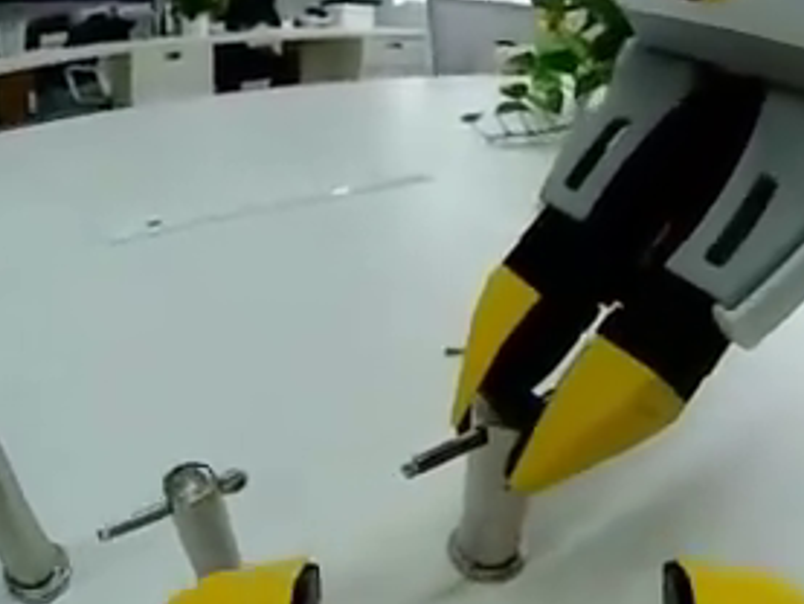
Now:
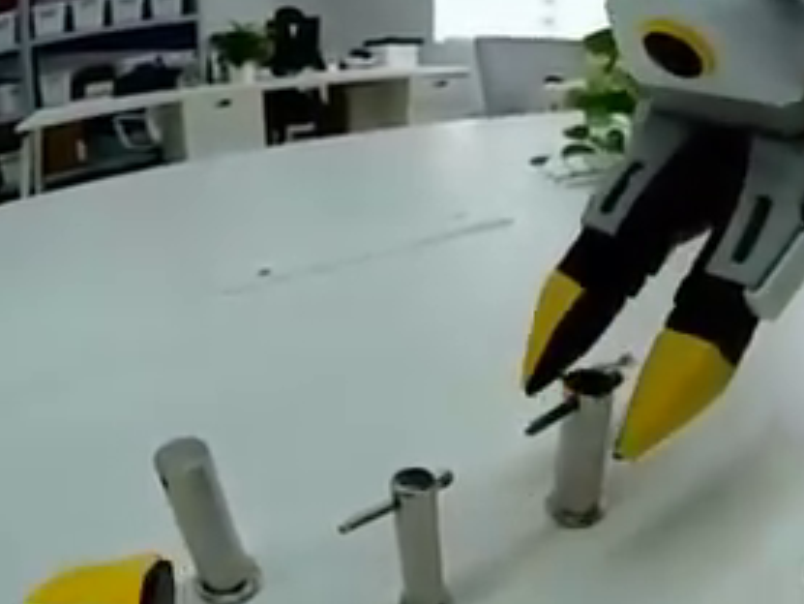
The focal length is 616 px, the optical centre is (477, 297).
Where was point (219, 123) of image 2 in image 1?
[168, 75]
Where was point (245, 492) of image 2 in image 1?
[75, 467]
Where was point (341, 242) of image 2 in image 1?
[244, 193]
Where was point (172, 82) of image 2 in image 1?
[125, 34]
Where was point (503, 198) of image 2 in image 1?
[428, 155]
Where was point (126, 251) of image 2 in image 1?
[28, 198]
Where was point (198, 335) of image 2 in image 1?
[72, 288]
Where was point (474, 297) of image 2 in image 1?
[372, 256]
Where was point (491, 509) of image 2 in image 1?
[341, 507]
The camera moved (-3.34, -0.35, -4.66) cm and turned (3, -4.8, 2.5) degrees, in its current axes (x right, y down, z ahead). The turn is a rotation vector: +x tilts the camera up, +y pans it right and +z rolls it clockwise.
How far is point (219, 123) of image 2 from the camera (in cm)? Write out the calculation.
Same point in image 1: (168, 75)
Lens distortion: too large to triangulate
Depth by eye ~ 271.5 cm
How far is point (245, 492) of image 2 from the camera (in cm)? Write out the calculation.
Same point in image 1: (75, 467)
Lens distortion: too large to triangulate
Depth by eye ~ 25.3 cm
